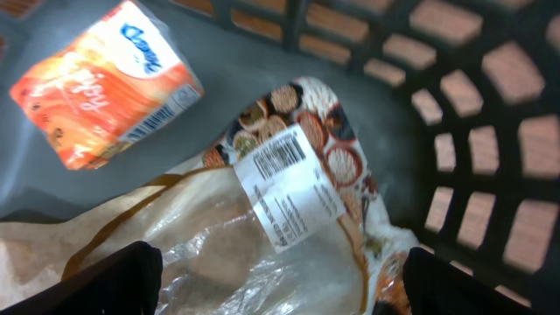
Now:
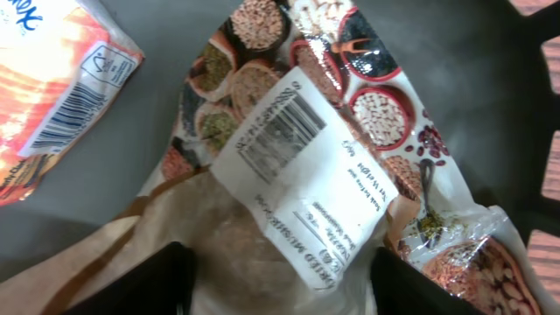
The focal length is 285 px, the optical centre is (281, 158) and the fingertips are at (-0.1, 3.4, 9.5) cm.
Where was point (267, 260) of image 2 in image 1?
[249, 223]
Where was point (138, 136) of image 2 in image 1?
[187, 142]
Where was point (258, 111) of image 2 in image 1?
[271, 141]
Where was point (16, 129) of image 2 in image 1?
[123, 123]
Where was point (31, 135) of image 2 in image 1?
[129, 129]
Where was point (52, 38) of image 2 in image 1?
[162, 77]
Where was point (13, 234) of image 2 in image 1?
[82, 190]
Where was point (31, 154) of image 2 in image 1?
[123, 140]
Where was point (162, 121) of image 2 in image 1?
[205, 135]
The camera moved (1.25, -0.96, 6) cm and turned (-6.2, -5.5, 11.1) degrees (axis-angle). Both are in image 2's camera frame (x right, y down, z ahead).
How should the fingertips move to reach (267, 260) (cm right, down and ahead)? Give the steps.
Match in image 1: (249, 223)
Lens distortion: small
Corrected for the turn = (249, 223) rotated by (6.2, 5.5, -11.1) degrees = (287, 193)
Disparity in y = 193 - 260 = -67 px
Pixels from centre = 193 - 158 = 35 px
Depth = (focal length * move down - pixels from centre * move ahead) / disparity = (285 * (-0.96) - 35 * 6) / (-67) = (-273.6 - 210) / (-67) = -483.6 / (-67) = 7.2 cm
Right of the camera = (x - centre x) * depth / focal length = (267 - 281) * 7.2 / 285 = -0.4 cm
Down from the camera = (y - centre y) * depth / focal length = (260 - 158) * 7.2 / 285 = 2.6 cm
Offset = (right, down, depth) - fingertips = (-0.4, 2.6, 7.2) - (-0.1, 3.4, 9.5) = (-0.3, -0.8, -2.3) cm
Between the fingers? maybe
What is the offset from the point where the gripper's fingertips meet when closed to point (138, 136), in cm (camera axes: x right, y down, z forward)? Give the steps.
Match in image 1: (187, 142)
Lens distortion: small
Corrected for the turn = (187, 142) rotated by (6.2, 5.5, -11.1) degrees = (211, 127)
Disparity in x = 211 - 138 = 73 px
Pixels from centre = 211 - 281 = -70 px
Depth = (focal length * move right - pixels from centre * move ahead) / disparity = (285 * 1.25 - (-70) * 6) / 73 = (356.25 - (-420)) / 73 = 776.25 / 73 = 10.6 cm
Right of the camera = (x - centre x) * depth / focal length = (138 - 281) * 10.6 / 285 = -5.3 cm
Down from the camera = (y - centre y) * depth / focal length = (136 - 158) * 10.6 / 285 = -0.8 cm
Offset = (right, down, depth) - fingertips = (-5.3, -0.8, 10.6) - (-0.1, 3.4, 9.5) = (-5.2, -4.2, 1.1) cm
Between the fingers? no
